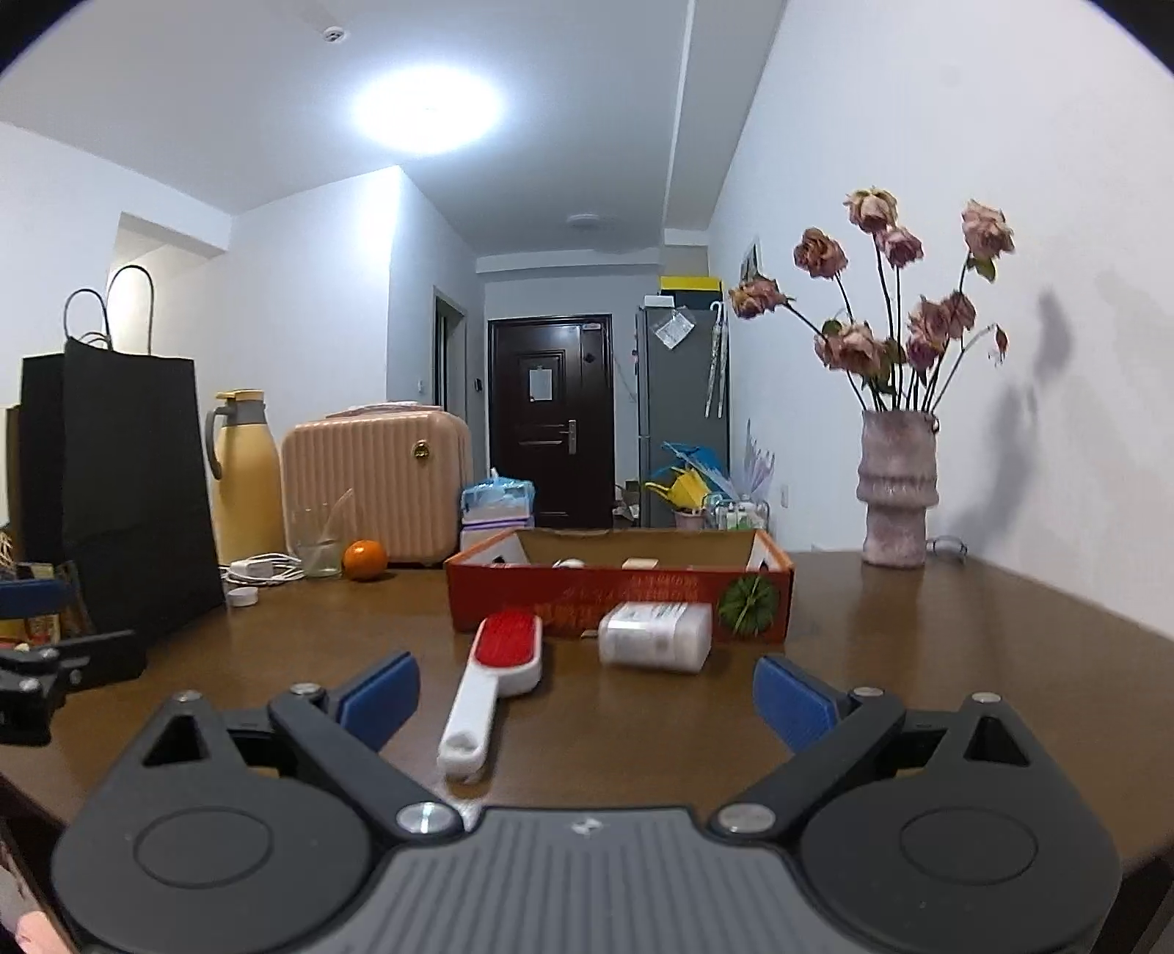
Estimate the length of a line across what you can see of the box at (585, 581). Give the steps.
True size ≈ 31.9 cm
Edge pixels: (446, 578), (791, 587)
Apparent size = √((791 − 446)² + (587 − 578)²) = 345 px
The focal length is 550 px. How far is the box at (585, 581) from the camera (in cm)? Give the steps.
Distance from the camera = focal length × true size ÷ apparent size = 550 × 31.9 ÷ 345 = 50.9 cm
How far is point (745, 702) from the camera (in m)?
0.36
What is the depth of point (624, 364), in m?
4.84
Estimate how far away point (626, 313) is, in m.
4.76
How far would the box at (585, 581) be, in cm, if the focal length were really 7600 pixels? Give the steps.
Distance from the camera = focal length × true size ÷ apparent size = 7600 × 31.9 ÷ 345 = 702.7 cm
